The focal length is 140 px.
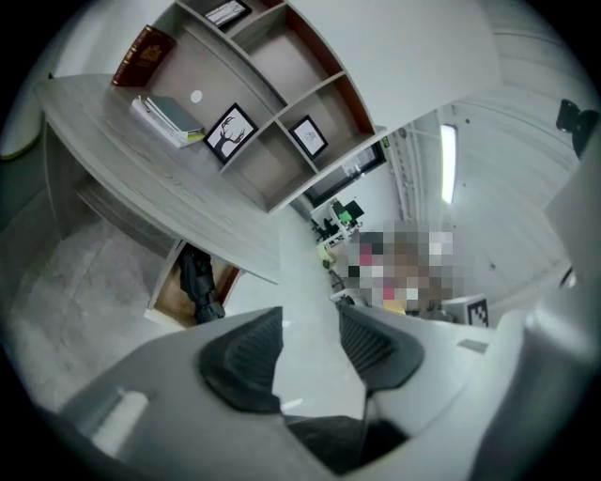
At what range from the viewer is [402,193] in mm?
3836

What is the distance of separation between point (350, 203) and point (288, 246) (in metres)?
2.236

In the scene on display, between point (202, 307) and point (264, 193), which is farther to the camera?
point (264, 193)

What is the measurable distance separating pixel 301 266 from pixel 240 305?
1.399 meters

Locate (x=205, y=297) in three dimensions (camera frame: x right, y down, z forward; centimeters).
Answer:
(-25.7, 15.2, 30.5)

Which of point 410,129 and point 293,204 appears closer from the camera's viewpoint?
point 410,129

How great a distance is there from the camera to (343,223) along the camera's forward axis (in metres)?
3.306

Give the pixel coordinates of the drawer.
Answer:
(167, 294)

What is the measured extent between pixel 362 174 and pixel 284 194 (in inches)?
148.70

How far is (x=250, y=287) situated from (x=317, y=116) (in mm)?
1371

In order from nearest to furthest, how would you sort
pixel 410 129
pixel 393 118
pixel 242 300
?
1. pixel 393 118
2. pixel 242 300
3. pixel 410 129

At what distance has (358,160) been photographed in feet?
10.967

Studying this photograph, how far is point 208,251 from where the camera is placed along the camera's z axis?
29.2 cm

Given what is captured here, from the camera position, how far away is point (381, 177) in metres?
3.676

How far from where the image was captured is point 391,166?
11.394 ft

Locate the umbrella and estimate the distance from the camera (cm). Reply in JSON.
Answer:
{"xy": [197, 283], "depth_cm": 29.3}

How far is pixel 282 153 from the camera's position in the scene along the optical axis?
58.1 centimetres

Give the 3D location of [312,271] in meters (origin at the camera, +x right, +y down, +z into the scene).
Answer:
(0.135, 0.611, 2.603)

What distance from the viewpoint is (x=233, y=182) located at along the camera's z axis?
51.7 centimetres
